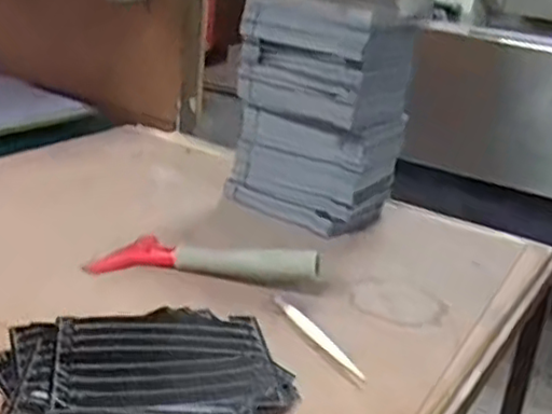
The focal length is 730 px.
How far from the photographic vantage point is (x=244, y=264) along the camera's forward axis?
0.691 m

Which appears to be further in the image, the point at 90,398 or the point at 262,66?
the point at 262,66

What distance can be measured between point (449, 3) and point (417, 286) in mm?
1588

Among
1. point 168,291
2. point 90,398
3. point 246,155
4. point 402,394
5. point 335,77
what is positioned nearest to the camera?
point 90,398

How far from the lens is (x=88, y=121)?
1153mm

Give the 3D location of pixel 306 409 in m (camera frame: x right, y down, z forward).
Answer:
(0.022, 0.146, 0.529)

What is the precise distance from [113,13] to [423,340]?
0.911 m

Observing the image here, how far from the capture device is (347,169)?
0.831 meters

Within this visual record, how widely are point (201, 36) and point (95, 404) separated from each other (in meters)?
0.812

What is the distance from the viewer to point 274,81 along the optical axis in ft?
2.772

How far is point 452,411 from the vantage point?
57.6 centimetres

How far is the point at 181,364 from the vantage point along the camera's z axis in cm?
53.7

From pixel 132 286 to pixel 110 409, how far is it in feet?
0.694

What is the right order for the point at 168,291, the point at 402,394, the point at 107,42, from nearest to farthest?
the point at 402,394 → the point at 168,291 → the point at 107,42

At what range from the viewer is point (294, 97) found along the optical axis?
831 millimetres

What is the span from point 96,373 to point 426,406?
241mm

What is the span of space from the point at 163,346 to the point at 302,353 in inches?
4.55

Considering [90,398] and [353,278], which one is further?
[353,278]

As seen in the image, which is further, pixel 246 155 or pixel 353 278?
pixel 246 155

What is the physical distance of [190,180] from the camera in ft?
3.142

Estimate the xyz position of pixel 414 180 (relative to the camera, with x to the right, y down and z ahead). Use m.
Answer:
(0.343, -0.065, 1.809)

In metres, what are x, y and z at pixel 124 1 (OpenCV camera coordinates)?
(-0.245, -0.333, 1.195)

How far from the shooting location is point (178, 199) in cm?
91.7
